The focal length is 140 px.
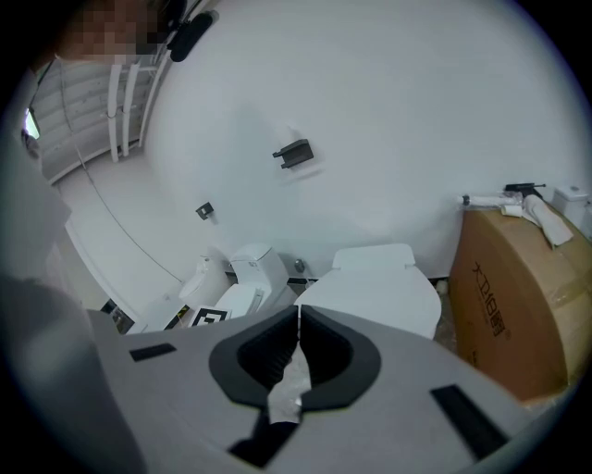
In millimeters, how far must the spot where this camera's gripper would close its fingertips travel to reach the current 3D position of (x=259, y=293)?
863

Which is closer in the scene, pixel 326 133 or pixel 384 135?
pixel 384 135

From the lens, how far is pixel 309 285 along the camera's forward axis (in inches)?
47.41

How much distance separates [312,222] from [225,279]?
1424 mm

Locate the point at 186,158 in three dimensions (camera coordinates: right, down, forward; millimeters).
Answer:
(-1070, -765, 1007)

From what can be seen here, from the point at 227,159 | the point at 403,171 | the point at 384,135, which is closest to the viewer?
the point at 384,135

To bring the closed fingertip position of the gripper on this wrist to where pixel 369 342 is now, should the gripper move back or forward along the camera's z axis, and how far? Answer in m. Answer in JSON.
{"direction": "back", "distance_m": 0.049}

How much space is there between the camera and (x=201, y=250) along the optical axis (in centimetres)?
205.8

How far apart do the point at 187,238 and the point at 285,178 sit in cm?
213.0

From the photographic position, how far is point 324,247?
97.5 cm

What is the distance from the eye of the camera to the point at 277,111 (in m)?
0.565

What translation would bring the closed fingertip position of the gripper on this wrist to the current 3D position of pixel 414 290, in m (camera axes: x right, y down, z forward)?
(0.445, 0.140, 0.316)

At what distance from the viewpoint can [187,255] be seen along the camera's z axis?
189.2 cm

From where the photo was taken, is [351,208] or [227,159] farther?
[227,159]

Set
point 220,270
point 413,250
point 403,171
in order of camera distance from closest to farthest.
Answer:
point 403,171
point 413,250
point 220,270

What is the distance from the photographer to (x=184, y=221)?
5.811 ft

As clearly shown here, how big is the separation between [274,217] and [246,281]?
0.550m

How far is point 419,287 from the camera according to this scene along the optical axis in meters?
0.421

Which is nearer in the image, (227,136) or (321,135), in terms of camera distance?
(321,135)

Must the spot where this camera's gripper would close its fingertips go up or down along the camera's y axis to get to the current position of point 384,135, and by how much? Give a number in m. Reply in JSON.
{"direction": "up", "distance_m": 0.500}

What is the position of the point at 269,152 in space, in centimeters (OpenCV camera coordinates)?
(-17.0, -50.2, 72.2)

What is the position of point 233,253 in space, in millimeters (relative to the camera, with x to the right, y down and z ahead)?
(-790, 169, 1592)

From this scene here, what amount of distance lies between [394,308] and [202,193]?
66.45 inches

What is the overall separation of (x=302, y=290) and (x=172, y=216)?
2.228 m

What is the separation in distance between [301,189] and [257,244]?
50.2 centimetres

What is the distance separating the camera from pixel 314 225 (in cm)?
89.7

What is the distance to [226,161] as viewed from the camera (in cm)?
87.3
